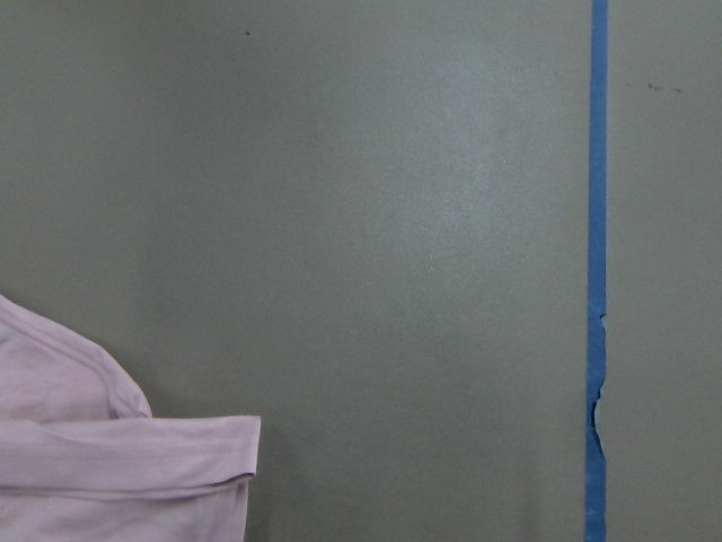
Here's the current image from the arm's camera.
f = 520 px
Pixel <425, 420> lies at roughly 0.26 m from the camera.
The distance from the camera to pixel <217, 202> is 0.29 m.
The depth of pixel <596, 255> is 0.29 m.
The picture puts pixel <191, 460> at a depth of 0.25 m.
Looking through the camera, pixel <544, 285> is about 0.28 m away.
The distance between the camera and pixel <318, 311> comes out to 0.27 m.
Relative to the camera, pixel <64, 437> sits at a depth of 0.25 m.
